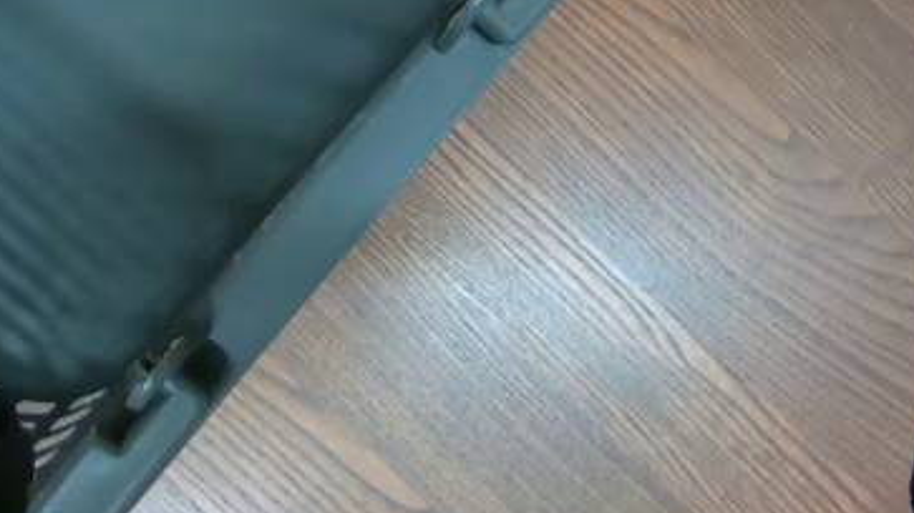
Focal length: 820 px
Moving straight along its axis, the tool tip reaches the level of the basket at (x=127, y=74) after 33.3 cm.
To grasp the basket at (x=127, y=74), the jaws have to slide left.
